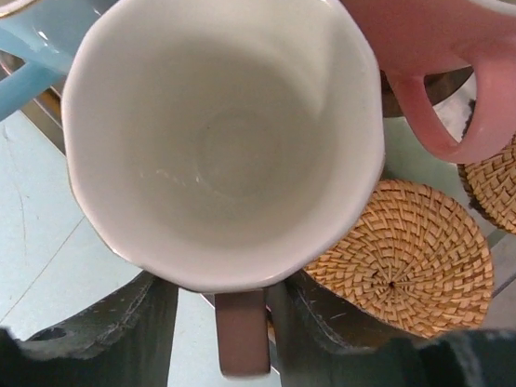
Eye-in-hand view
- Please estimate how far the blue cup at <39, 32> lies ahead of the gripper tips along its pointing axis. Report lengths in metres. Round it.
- 0.03 metres more.
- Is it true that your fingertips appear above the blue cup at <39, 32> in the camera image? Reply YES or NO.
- NO.
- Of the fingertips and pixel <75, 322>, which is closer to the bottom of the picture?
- Pixel <75, 322> is closer to the bottom edge than the fingertips.
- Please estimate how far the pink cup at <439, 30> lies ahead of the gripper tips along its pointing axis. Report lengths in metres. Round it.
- 0.04 metres more.
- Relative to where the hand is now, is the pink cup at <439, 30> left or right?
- Confirmed: right.
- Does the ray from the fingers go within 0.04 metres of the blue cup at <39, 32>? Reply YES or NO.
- NO
